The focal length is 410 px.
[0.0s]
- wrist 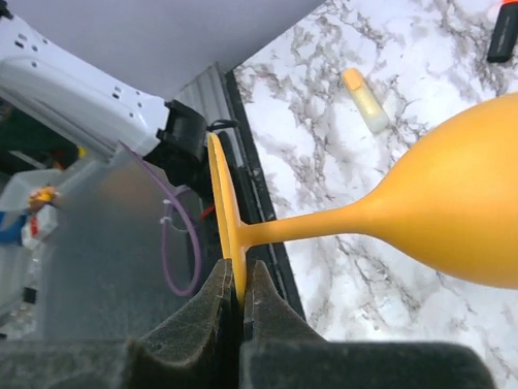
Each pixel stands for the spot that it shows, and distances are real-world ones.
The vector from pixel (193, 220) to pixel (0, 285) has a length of 225.6 cm.
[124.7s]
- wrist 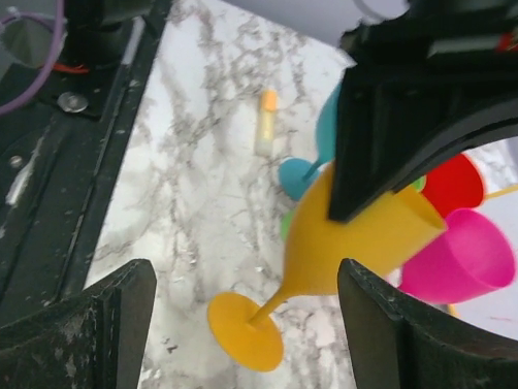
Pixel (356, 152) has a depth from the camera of 22.9 cm.
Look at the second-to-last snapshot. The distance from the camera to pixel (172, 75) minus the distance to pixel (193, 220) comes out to 18.0 cm.
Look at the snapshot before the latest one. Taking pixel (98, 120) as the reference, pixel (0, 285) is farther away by 184.0 cm.
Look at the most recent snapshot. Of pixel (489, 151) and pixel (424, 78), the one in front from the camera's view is pixel (424, 78).
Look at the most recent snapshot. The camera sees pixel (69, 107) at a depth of 47.4 cm.
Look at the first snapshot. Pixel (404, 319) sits 38.7 cm from the camera.
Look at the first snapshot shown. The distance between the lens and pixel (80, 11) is 67.8 cm.
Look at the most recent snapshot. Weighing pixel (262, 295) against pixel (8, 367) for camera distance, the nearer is pixel (8, 367).
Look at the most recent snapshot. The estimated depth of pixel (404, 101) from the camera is 21.3 cm.
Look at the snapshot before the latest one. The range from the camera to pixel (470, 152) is 13.6 cm.
